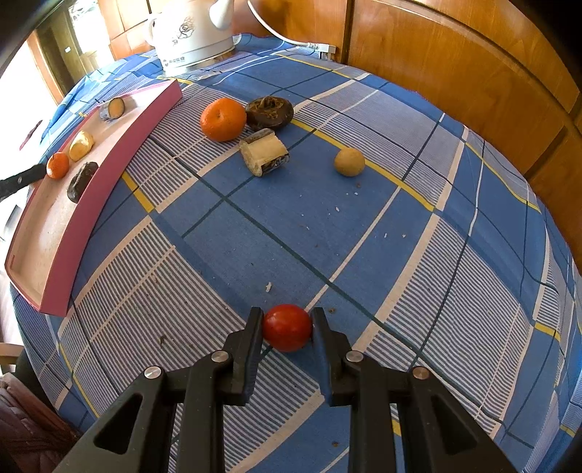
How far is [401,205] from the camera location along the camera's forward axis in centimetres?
15.9

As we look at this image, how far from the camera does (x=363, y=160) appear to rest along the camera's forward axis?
15.8cm

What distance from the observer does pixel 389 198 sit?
161mm

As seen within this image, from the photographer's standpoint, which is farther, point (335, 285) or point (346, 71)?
point (346, 71)

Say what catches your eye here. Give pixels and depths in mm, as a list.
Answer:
- dark brown fruit (269, 113): 172 mm
- red tomato (286, 328): 105 mm
- blue checked cloth (364, 237): 149 mm
- small tan ball (349, 162): 157 mm
- cut pale chunk (264, 152): 146 mm

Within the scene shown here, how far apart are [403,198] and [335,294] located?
0.100m

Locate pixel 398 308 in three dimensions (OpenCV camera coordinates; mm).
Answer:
(72, 35, 130)

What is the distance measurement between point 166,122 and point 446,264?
31.6 cm

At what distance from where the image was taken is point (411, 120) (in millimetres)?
204

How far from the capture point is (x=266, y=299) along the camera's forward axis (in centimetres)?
13.2

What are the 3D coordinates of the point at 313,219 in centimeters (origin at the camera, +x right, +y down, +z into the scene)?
(1.9, -2.4, 15.3)

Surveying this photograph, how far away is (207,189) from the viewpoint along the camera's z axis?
0.163 meters

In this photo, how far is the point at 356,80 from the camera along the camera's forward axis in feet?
0.787

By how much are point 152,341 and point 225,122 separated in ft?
0.573

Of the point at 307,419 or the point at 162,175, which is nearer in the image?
the point at 307,419

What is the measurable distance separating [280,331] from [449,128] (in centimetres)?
31.6

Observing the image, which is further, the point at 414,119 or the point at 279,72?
the point at 279,72

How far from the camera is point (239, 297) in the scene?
0.132 metres
